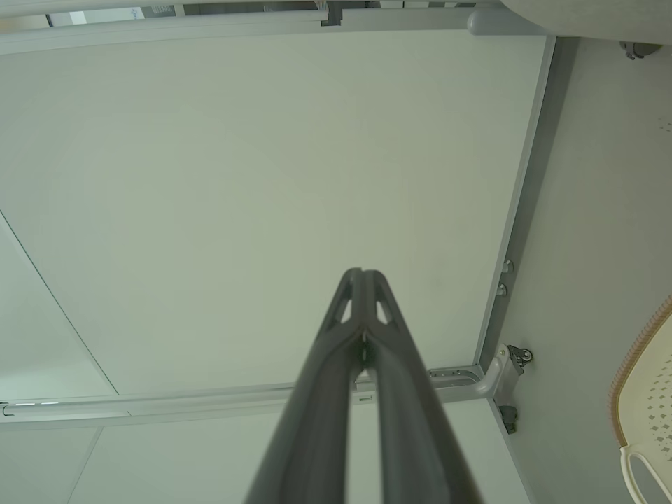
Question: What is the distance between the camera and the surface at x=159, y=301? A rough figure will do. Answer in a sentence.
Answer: It's about 922 mm away.

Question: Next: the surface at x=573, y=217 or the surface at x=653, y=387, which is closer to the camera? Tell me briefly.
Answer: the surface at x=653, y=387

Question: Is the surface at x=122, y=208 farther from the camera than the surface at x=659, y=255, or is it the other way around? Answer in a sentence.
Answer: The surface at x=122, y=208 is the farther one.

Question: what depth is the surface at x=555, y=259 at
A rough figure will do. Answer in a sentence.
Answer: It's 759 mm away.

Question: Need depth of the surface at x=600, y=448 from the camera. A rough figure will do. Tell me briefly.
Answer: About 648 mm from the camera.

